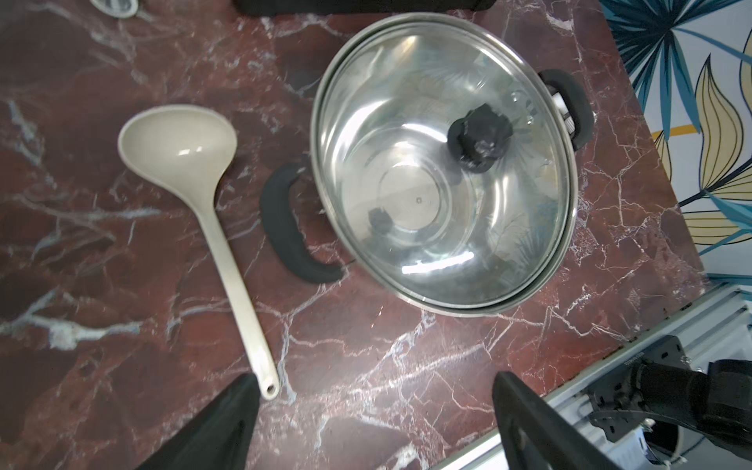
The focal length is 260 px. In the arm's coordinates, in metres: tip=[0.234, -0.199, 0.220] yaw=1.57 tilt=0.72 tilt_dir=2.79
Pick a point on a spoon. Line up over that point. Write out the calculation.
Spoon: at (228, 261)
Where the gripper would land: (321, 319)
Offset right in the picture ≈ -0.095 m
Offset up in the picture ≈ 0.057 m
Picture right, in the arm's axes = (cos(yaw), sin(yaw)) = (cos(1.57), sin(1.57)) = (0.001, 1.000)
Picture up, in the arm's axes = (-sin(yaw), cos(yaw)) = (-1.000, 0.001)
Move = offset right · picture right + offset up · picture up = -0.095 · (0.001, 1.000) + 0.057 · (-1.000, 0.001) = (-0.057, -0.095) m
Target = tip + move = (0.234, -0.199) + (-0.057, -0.095) = (0.177, -0.294) m
Distance to move = √((-0.057)² + (-0.095)²) = 0.111 m
Lined up already (within 0.02 m)? 0.111 ≥ 0.02, so no
